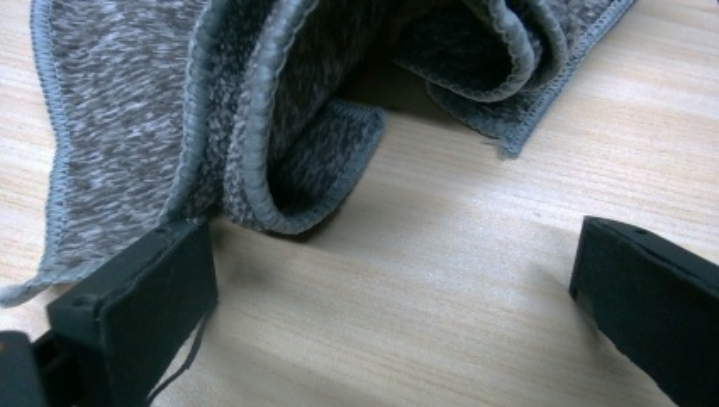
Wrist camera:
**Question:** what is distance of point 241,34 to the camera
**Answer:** It's about 7.2 cm away.

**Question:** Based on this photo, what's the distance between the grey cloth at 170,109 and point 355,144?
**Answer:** About 5.4 cm apart.

